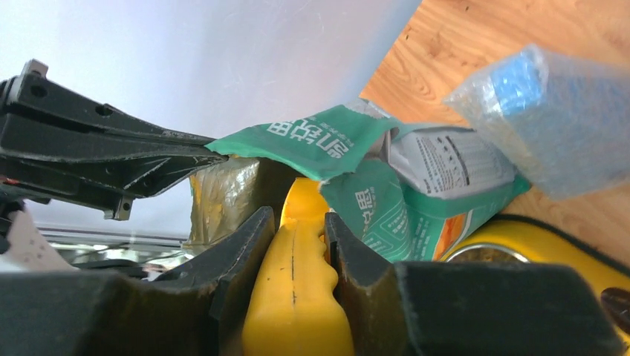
<question>Measure how much further back the point at column 420, row 59 is relative to the point at column 52, row 151. A rough figure will do.</question>
<answer>37 cm.</answer>
<question>I'd like to know the distance between the point at column 565, row 84 and the point at column 232, row 285. A rough figure will do.</question>
<answer>25 cm.</answer>
<question>Which of the point at column 321, row 35 or the point at column 232, row 285 is the shorter distance from the camera?</question>
<answer>The point at column 232, row 285.</answer>
<question>Can you tell me which is farther away, the point at column 565, row 84 or the point at column 601, row 263?</question>
<answer>The point at column 601, row 263.</answer>
